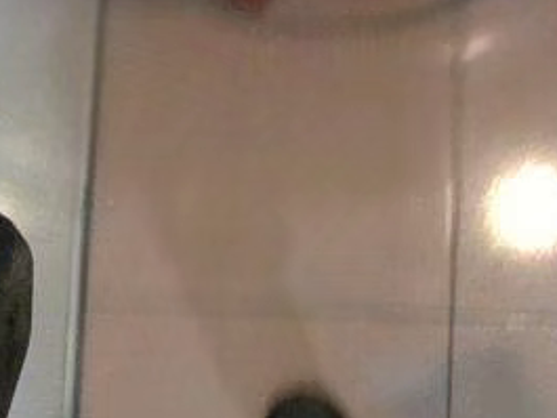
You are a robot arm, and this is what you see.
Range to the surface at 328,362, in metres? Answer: 0.647
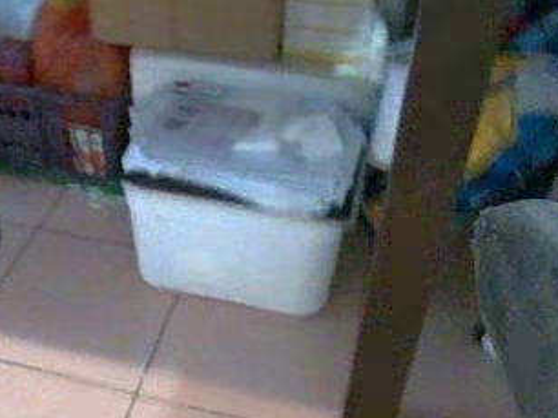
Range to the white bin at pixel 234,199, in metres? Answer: 0.956
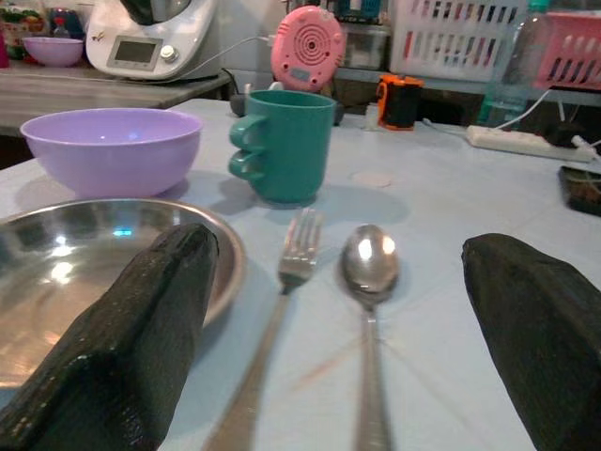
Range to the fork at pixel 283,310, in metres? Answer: 0.221
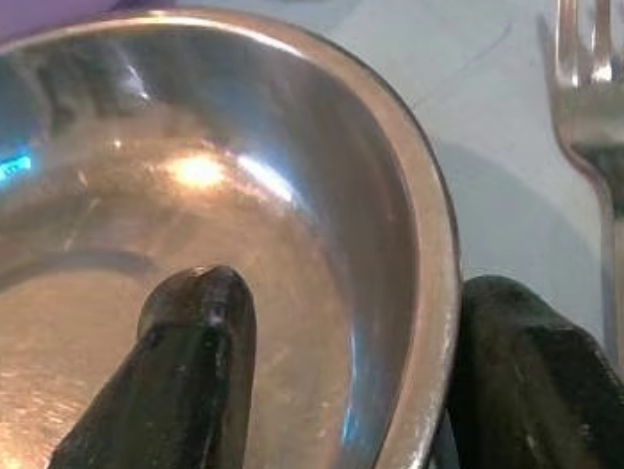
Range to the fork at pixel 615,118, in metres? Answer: 0.132
